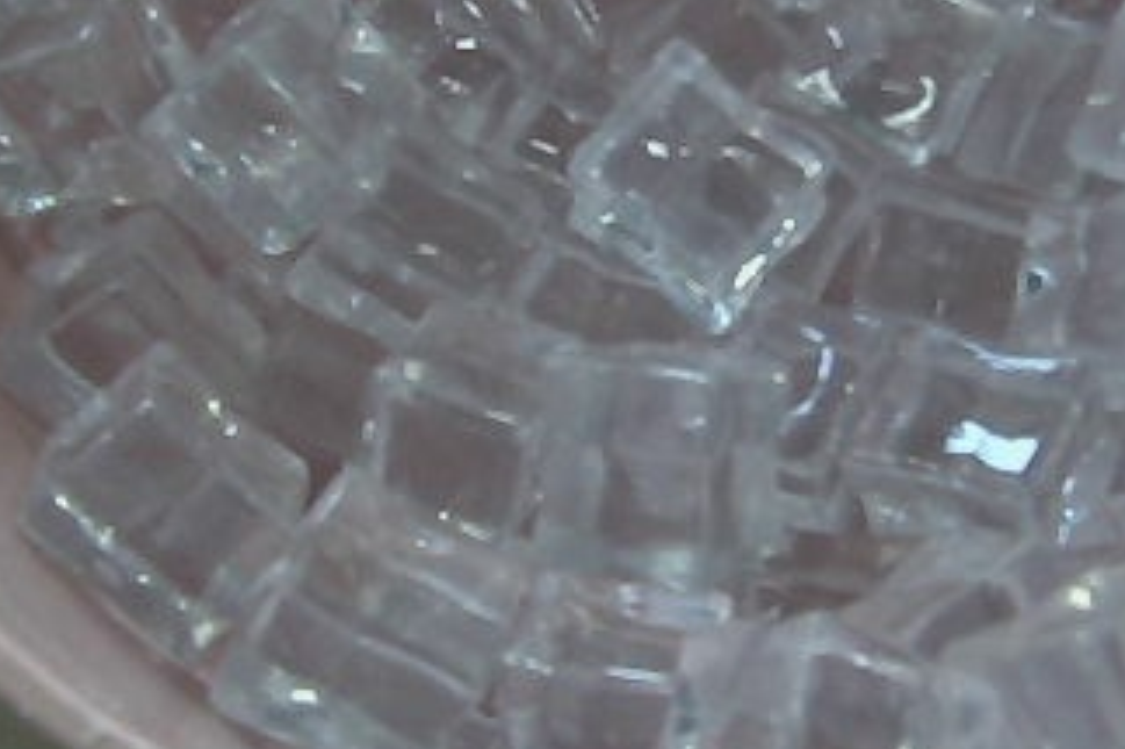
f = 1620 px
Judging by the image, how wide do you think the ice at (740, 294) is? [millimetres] 27 millimetres
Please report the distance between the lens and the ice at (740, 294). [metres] 0.192 metres
